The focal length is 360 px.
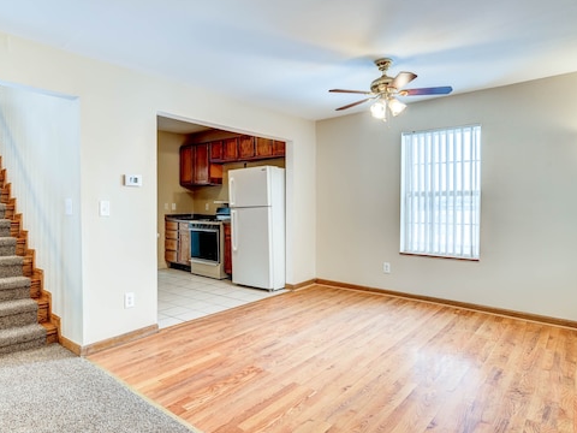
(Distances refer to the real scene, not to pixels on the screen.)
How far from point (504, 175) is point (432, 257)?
118cm

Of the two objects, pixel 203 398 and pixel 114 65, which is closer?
pixel 203 398

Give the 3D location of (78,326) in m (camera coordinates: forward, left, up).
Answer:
(2.85, 1.67, -0.88)

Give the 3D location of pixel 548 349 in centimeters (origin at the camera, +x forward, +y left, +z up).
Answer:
(297, -211, -108)

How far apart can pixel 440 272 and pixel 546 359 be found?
150 cm

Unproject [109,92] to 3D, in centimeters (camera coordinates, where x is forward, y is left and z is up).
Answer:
(296, 149, 104)

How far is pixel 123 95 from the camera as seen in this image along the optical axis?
3041 millimetres

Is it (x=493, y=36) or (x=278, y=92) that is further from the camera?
(x=278, y=92)

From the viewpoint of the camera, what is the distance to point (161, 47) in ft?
8.83

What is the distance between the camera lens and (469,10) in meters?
2.24

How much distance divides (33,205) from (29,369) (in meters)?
1.69

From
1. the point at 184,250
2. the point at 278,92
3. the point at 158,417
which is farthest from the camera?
the point at 184,250

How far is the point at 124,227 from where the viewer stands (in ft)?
10.1

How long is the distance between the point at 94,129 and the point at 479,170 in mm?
3778

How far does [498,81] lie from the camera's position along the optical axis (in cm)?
357

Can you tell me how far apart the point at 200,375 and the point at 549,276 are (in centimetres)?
337

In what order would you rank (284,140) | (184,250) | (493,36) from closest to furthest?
(493,36)
(284,140)
(184,250)

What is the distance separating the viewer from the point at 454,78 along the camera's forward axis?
348 cm

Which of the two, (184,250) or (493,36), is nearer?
(493,36)

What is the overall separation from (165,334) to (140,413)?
1.25 metres

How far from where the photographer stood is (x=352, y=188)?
16.0ft

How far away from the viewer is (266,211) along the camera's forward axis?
187 inches

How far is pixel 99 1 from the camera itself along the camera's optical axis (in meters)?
2.07
